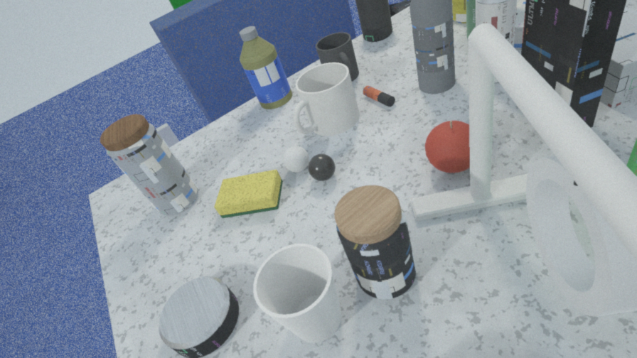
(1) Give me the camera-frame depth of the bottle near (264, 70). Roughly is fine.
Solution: 682 millimeters
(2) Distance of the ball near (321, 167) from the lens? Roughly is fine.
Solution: 523 millimeters
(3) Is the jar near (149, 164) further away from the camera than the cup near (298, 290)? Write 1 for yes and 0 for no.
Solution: 1
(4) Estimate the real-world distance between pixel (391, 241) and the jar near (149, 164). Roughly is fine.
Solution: 364 millimeters
